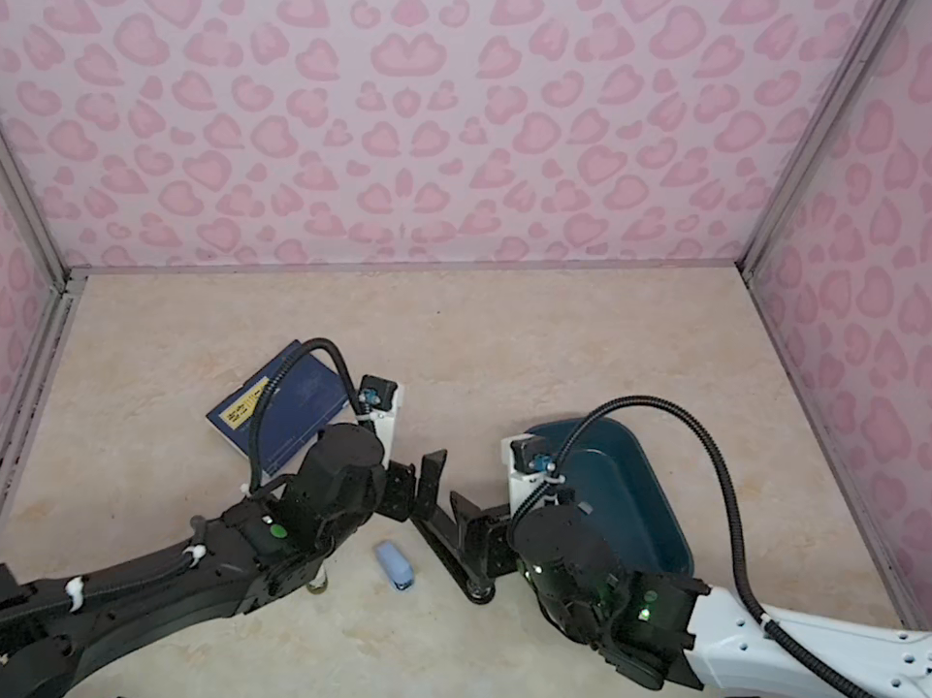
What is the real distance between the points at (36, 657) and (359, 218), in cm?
87.2
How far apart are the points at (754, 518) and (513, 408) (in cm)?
33.7
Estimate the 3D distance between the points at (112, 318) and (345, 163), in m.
0.456
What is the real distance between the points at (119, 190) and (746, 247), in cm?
104.1
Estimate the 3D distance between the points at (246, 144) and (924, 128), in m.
0.883
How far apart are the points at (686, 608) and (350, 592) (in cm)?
42.2
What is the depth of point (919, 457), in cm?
91.5
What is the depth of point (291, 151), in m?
1.100
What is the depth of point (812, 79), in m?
1.009
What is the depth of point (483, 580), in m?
0.850
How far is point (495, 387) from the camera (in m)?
1.082
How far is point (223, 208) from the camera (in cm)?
117.3
